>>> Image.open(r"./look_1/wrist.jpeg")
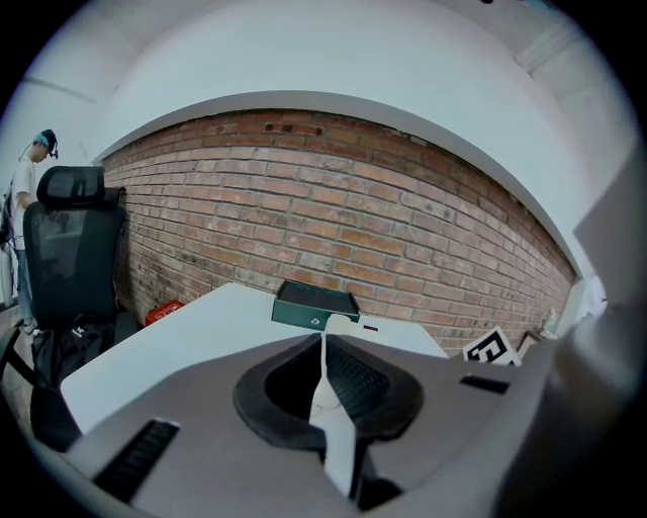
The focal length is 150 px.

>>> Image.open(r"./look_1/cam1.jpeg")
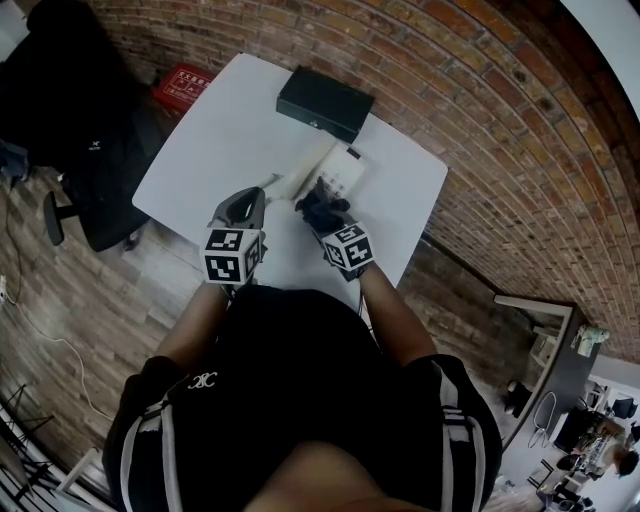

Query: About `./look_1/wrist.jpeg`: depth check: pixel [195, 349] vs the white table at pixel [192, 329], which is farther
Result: The white table at pixel [192, 329].
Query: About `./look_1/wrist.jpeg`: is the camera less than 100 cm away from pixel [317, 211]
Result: Yes.
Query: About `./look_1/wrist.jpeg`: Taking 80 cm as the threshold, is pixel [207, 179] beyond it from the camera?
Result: No.
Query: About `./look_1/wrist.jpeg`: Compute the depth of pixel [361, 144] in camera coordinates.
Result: Roughly 46 cm.
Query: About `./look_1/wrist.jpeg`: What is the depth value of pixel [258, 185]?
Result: Roughly 51 cm.
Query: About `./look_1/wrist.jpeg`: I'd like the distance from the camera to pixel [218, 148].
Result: Roughly 49 cm.
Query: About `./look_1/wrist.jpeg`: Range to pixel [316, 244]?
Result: Roughly 53 cm.
